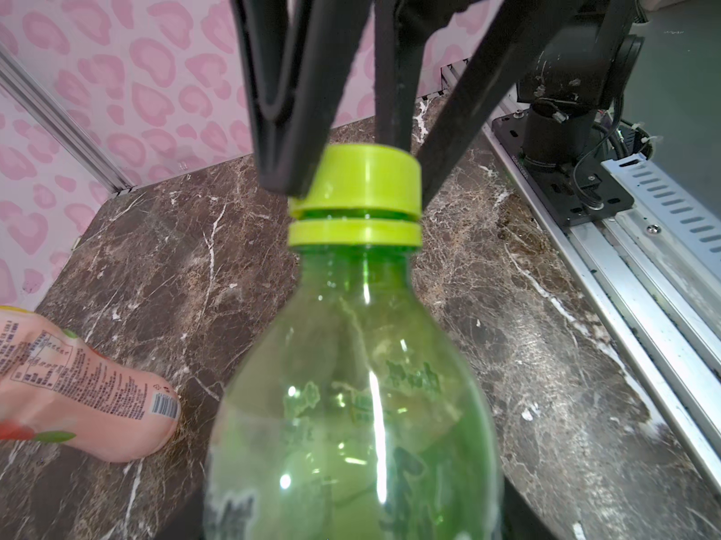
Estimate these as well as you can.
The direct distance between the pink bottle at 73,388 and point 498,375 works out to 31.6 cm.
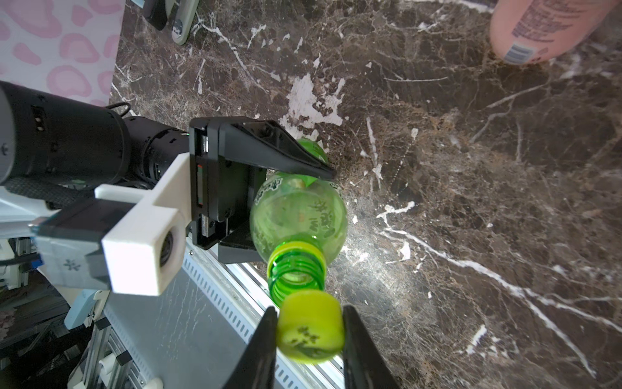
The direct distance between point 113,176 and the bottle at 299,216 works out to 15.4 cm.
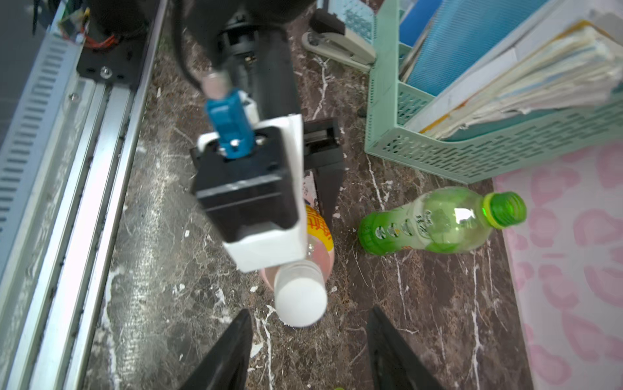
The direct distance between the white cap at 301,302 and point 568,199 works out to 59.0 cm.
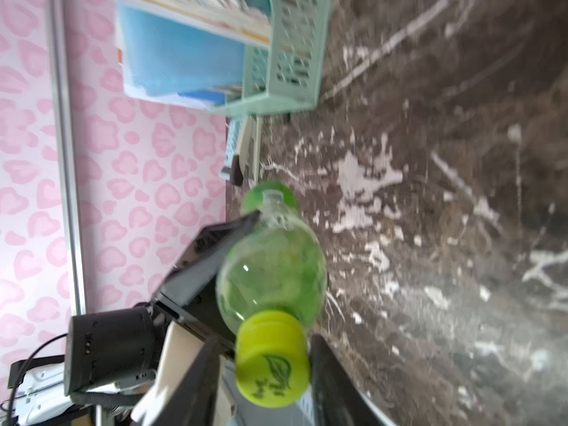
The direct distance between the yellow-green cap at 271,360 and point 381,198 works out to 25.2 cm.
